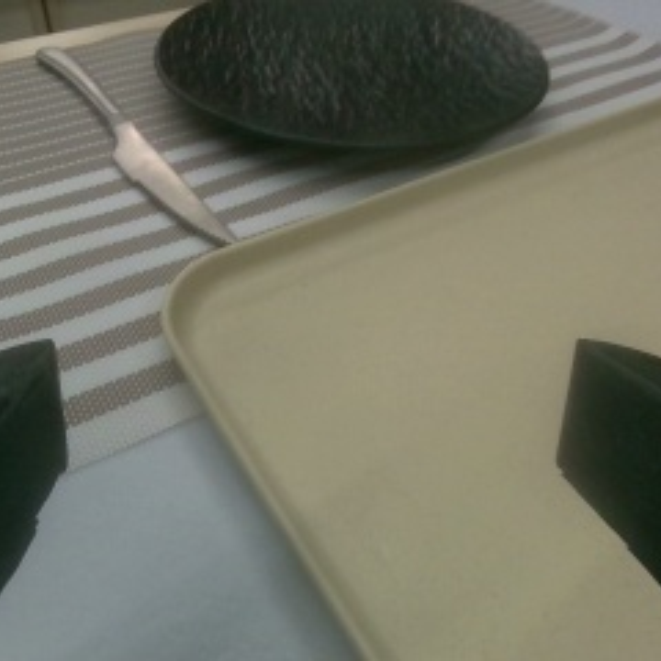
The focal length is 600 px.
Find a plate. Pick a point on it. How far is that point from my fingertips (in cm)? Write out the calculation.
Where the fingertips would meet: at (304, 370), depth: about 11.4 cm
Plate: at (323, 72), depth: about 33.4 cm
Ahead = object depth - fingertip depth = 33.4 - 11.4 = 22.0 cm
Right of the fingertips: about 2.9 cm
Down from the fingertips: about -15.2 cm
Straight-line distance = sqrt(ahead^2 + right^2 + down^2) = sqrt(22.0^2 + 2.9^2 + (-15.2)^2) = 26.9 cm
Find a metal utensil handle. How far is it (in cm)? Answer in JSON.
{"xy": [61, 61], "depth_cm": 35.7}
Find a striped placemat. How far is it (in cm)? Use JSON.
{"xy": [53, 252], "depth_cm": 24.0}
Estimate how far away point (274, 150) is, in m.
0.294
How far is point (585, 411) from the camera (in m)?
0.089
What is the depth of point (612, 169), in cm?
27.9
